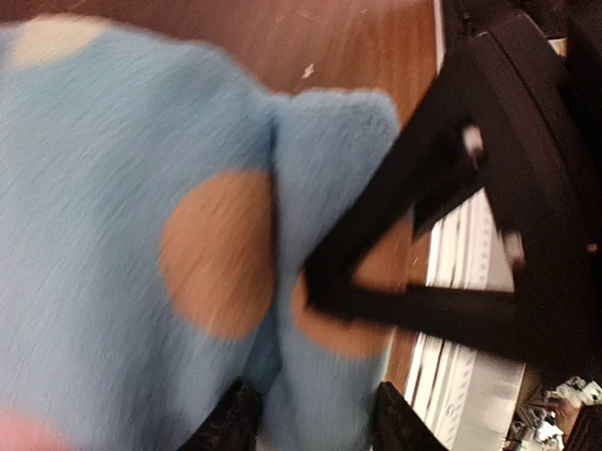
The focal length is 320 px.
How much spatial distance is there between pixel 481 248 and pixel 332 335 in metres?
0.23

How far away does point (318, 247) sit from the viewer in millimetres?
93

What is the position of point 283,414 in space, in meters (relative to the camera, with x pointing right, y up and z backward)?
(-0.008, -0.059, -0.093)

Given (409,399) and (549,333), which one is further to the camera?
(409,399)

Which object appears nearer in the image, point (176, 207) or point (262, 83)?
point (176, 207)

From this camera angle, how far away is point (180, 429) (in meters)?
0.08

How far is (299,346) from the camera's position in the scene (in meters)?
0.09

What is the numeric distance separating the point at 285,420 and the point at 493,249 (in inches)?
11.14

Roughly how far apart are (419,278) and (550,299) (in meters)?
0.15

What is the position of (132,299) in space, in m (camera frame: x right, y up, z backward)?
(-0.046, -0.017, -0.073)

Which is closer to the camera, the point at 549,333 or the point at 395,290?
the point at 549,333

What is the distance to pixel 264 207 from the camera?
0.10 m

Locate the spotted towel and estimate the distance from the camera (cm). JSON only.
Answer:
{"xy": [141, 235], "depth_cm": 7.6}

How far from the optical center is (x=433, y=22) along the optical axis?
226mm

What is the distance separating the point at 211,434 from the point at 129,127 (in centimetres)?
8.2

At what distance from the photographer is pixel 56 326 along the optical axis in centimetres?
5.8

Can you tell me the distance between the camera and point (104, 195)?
2.71 inches

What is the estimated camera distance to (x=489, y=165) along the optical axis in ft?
0.16
